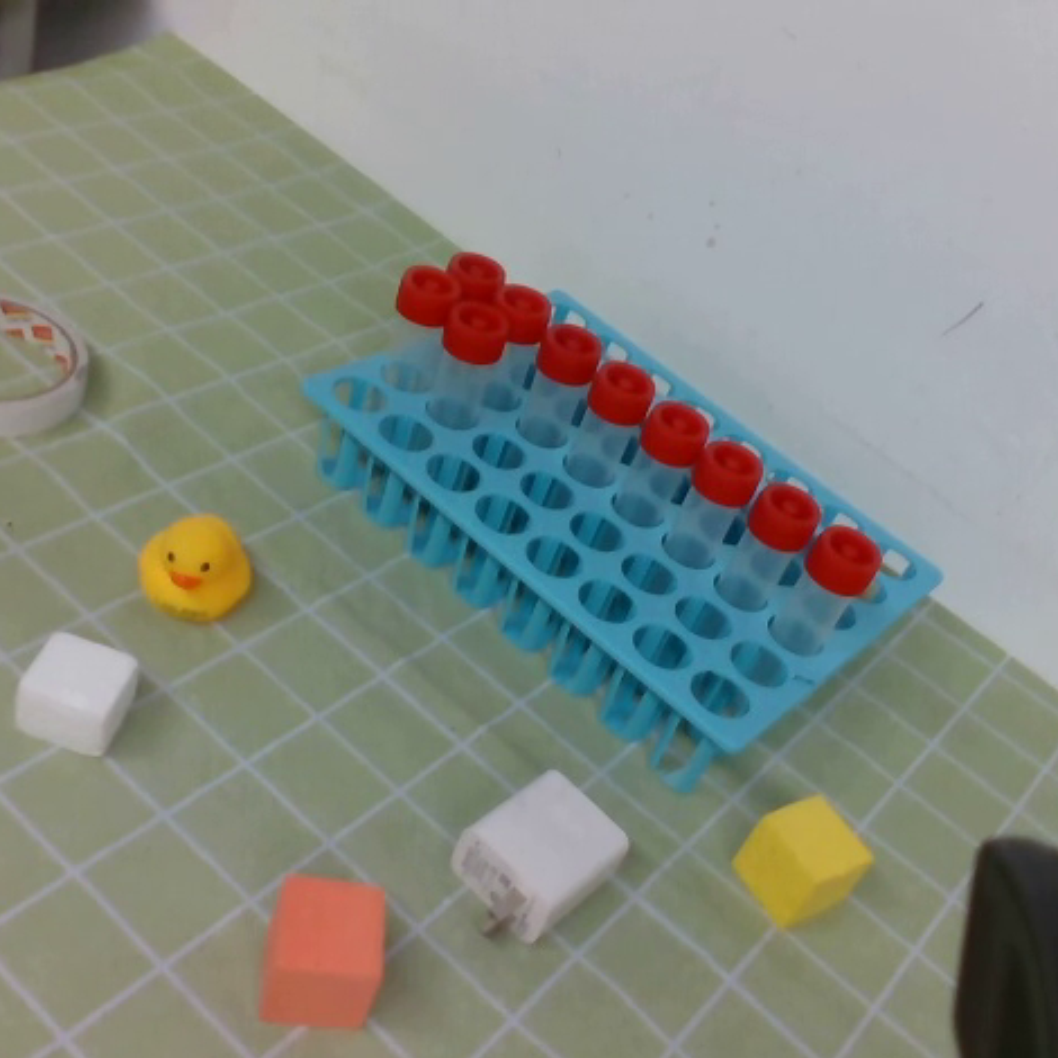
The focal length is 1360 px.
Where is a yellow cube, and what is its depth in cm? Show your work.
Pixel: (802, 861)
Opposite edges: (754, 899), (845, 822)
Span in the image = sqrt((845 - 754)**2 + (899 - 822)**2) = 119 px
True span ~ 4.9 cm
Depth = focal length * true span / span in the image = 1360 * 4.9 / 119 = 56.0 cm
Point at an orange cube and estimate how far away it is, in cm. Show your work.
Pixel: (325, 953)
Opposite edges: (318, 1028), (332, 878)
Span in the image = sqrt((332 - 318)**2 + (1028 - 878)**2) = 151 px
True span ~ 5.0 cm
Depth = focal length * true span / span in the image = 1360 * 5.0 / 151 = 45.0 cm
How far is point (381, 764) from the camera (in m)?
0.564
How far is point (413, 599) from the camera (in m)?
0.642
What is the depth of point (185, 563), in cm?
57.9
